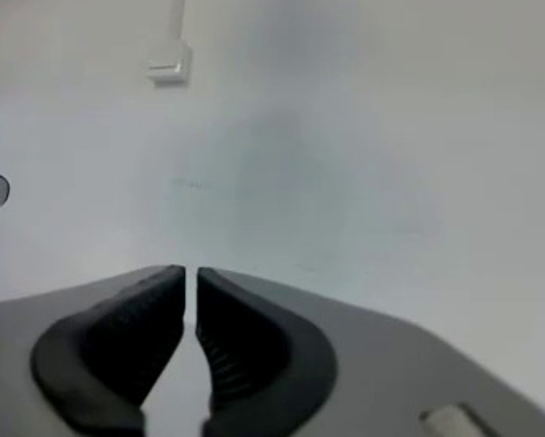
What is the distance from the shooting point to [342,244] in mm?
481

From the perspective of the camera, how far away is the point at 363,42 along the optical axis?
1.356ft

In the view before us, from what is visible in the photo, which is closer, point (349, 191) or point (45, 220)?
point (349, 191)

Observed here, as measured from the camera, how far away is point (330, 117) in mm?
443

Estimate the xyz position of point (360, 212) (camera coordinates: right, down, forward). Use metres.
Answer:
(0.163, -0.008, 0.471)

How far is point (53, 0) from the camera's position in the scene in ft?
1.267

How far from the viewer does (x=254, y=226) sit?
0.483 meters

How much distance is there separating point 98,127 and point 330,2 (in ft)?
2.066

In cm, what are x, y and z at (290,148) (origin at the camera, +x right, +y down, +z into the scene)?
(3.7, -13.0, 45.6)

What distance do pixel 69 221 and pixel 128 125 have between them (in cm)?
32.4

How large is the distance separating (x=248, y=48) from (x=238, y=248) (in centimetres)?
41.3

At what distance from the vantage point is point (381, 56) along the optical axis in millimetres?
418

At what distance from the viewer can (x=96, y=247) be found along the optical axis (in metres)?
0.512

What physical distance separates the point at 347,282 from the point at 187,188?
36.5 cm

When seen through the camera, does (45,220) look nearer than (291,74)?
No

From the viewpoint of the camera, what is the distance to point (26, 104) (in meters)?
0.459

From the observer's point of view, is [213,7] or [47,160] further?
[47,160]

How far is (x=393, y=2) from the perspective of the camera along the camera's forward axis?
39.3 cm

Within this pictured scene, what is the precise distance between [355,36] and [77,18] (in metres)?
0.809

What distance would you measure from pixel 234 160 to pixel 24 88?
2.650 ft

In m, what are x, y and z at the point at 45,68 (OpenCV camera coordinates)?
(-0.706, -0.450, 0.435)
